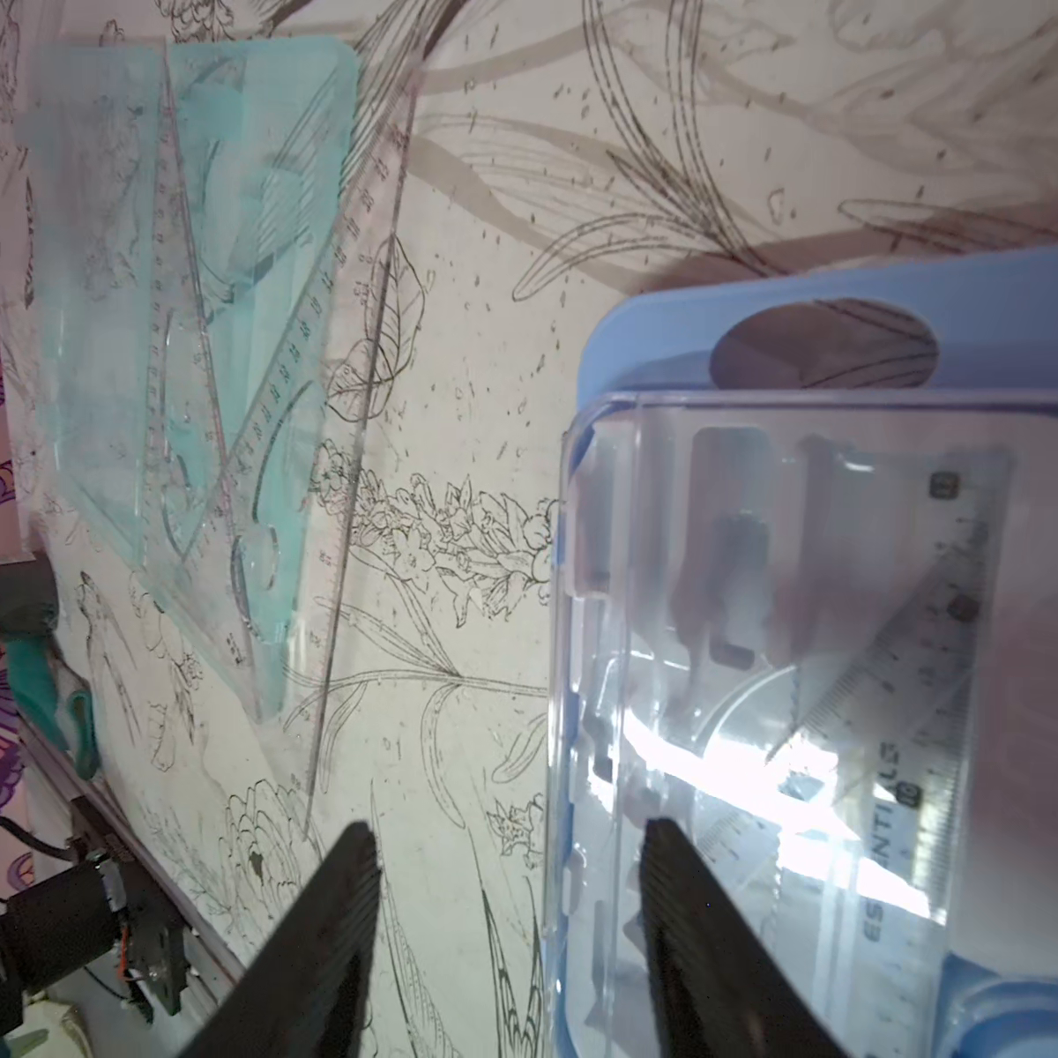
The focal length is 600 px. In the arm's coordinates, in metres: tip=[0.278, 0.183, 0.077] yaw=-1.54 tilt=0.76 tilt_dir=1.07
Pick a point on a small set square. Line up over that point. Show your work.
Small set square: at (893, 642)
Spot straight below the gripper: (657, 736)
Offset right in the picture ≈ 0.044 m
Offset up in the picture ≈ 0.029 m
Picture right, in the arm's axes = (cos(yaw), sin(yaw)) = (cos(-1.54), sin(-1.54)) = (0.031, -1.000)
Picture up, in the arm's axes = (-sin(yaw), cos(yaw)) = (1.000, 0.031)
Move = offset right × picture right + offset up × picture up = 0.044 × (0.031, -1.000) + 0.029 × (1.000, 0.031) = (0.030, -0.043) m
Goal = tip + move = (0.278, 0.183) + (0.030, -0.043) = (0.308, 0.140) m
Distance to move = √(0.030² + (-0.043)²) = 0.052 m
Lined up before the move (within 0.02 m)? 0.052 ≥ 0.02, so no
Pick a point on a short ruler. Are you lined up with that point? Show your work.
Short ruler: at (948, 778)
Spot straight below the gripper: (657, 736)
Offset right in the picture ≈ 0.053 m
Offset up in the picture ≈ 0.008 m, ignoring height (the point only appears below the landing spot because of the viewpoint)
Picture right, in the arm's axes = (cos(yaw), sin(yaw)) = (cos(-1.54), sin(-1.54)) = (0.031, -1.000)
Picture up, in the arm's axes = (-sin(yaw), cos(yaw)) = (1.000, 0.031)
Move = offset right × picture right + offset up × picture up = 0.053 × (0.031, -1.000) + 0.008 × (1.000, 0.031) = (0.010, -0.053) m
Goal = tip + move = (0.278, 0.183) + (0.010, -0.053) = (0.288, 0.130) m
Distance to move = √(0.010² + (-0.053)²) = 0.054 m
Lined up (within 0.02 m)? 0.054 ≥ 0.02, so no
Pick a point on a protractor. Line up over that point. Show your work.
Protractor: at (748, 706)
Spot straight below the gripper: (657, 736)
Offset right in the picture ≈ 0.019 m
Offset up in the picture ≈ 0.011 m
Picture right, in the arm's axes = (cos(yaw), sin(yaw)) = (cos(-1.54), sin(-1.54)) = (0.031, -1.000)
Picture up, in the arm's axes = (-sin(yaw), cos(yaw)) = (1.000, 0.031)
Move = offset right × picture right + offset up × picture up = 0.019 × (0.031, -1.000) + 0.011 × (1.000, 0.031) = (0.012, -0.019) m
Goal = tip + move = (0.278, 0.183) + (0.012, -0.019) = (0.290, 0.164) m
Distance to move = √(0.012² + (-0.019)²) = 0.022 m
Lined up before the move (within 0.02 m)? 0.022 ≥ 0.02, so no
